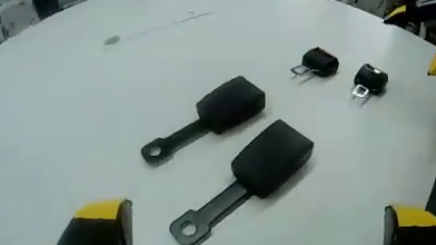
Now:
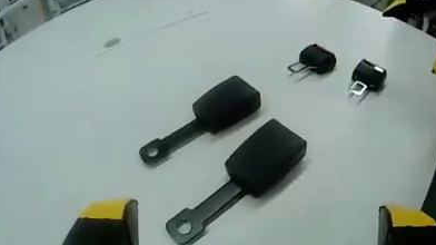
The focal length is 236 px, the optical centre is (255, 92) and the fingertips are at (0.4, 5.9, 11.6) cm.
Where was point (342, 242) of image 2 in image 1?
[347, 243]
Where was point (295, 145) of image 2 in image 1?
[301, 146]
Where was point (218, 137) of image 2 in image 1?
[222, 137]
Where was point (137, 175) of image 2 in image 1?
[139, 174]
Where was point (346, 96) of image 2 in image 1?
[349, 99]
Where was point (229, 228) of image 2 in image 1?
[235, 230]
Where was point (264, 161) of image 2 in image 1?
[270, 161]
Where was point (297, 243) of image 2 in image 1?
out of view
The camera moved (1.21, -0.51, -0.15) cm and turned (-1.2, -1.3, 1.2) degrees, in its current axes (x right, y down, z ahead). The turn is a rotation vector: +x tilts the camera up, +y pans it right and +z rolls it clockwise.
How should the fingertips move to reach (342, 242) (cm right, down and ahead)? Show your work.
Match in image 1: (347, 243)
Lens distortion: too large to triangulate
Depth by eye ≈ 17.0 cm
Right of the camera ≈ 7.7 cm
Down from the camera ≈ 13.3 cm
From the fingertips = (right, down, depth) - fingertips = (7.7, 13.3, 17.0) - (0.4, 5.9, 11.6) = (7.3, 7.4, 5.4) cm
Would closing now pinch that exact spot? no
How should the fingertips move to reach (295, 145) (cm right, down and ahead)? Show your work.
Match in image 1: (301, 146)
Lens distortion: too large to triangulate
Depth by eye ≈ 22.5 cm
Right of the camera = (x - centre x) · depth / focal length = (295 - 255) · 22.5 / 236 = 3.8 cm
Down from the camera = (y - centre y) · depth / focal length = (145 - 92) · 22.5 / 236 = 5.1 cm
From the fingertips = (right, down, depth) - fingertips = (3.8, 5.1, 22.5) - (0.4, 5.9, 11.6) = (3.4, -0.8, 10.9) cm
Would closing now pinch that exact spot? no
